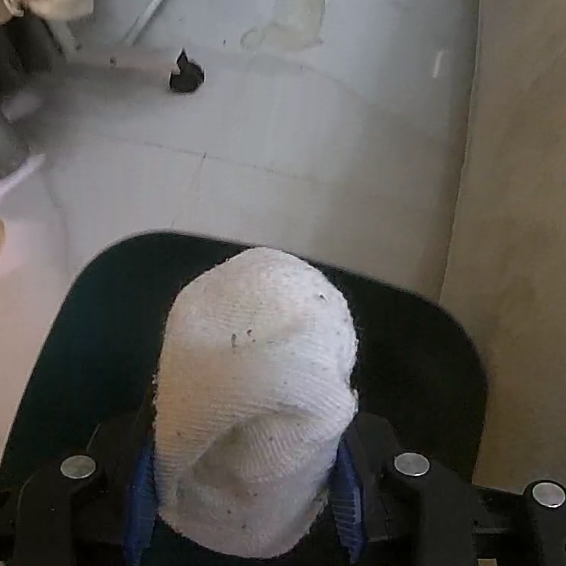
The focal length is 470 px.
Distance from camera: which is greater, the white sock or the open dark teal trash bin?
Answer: open dark teal trash bin
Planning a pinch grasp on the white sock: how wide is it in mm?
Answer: 41
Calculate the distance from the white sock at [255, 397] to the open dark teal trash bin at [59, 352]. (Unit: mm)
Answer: 175
